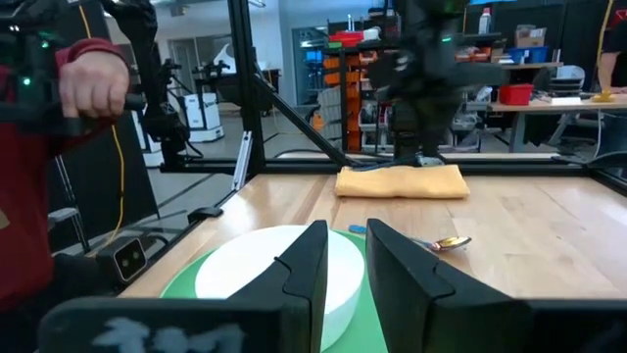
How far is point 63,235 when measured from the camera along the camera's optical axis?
6.663 feet

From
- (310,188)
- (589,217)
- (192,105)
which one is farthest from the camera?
(192,105)

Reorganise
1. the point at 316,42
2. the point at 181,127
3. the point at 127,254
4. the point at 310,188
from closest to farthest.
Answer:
the point at 127,254
the point at 310,188
the point at 181,127
the point at 316,42

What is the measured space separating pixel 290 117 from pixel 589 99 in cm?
234.5

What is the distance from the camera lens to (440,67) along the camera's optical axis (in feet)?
1.162

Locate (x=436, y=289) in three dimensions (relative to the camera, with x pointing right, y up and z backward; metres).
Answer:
(0.023, -0.021, -0.060)

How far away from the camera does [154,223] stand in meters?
2.426

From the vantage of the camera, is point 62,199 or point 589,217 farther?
point 62,199

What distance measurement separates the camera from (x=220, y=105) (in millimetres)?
5072

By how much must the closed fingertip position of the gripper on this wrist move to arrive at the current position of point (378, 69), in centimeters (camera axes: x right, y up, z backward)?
(6.5, 14.9, -26.9)

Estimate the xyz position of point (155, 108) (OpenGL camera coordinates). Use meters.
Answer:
(-0.374, 0.164, -0.740)

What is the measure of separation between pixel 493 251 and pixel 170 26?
5525 mm

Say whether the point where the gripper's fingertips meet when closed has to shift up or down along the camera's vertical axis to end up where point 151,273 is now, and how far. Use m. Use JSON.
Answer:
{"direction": "down", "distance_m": 0.107}

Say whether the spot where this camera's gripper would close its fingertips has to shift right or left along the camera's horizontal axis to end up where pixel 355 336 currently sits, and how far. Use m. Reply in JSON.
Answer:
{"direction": "right", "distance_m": 0.025}

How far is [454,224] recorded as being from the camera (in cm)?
49.5

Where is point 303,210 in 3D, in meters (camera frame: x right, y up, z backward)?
(-0.021, -0.058, -0.575)

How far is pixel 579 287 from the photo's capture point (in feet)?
1.130

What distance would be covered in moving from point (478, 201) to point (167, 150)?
0.731 metres

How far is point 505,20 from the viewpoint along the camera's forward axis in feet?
11.969

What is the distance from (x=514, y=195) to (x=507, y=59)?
12.387 feet

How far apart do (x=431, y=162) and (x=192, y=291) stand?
56.5cm

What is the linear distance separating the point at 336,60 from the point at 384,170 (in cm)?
217.0

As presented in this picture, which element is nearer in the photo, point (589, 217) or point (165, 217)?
point (589, 217)

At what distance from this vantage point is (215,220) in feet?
1.829

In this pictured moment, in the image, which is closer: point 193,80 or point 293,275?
point 293,275

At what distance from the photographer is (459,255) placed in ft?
1.361

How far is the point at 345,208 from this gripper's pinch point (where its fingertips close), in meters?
0.468
